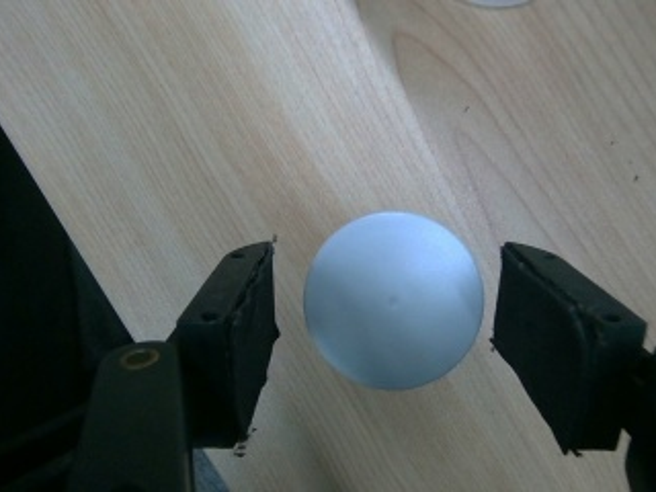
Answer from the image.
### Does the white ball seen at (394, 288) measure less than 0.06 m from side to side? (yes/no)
Yes.

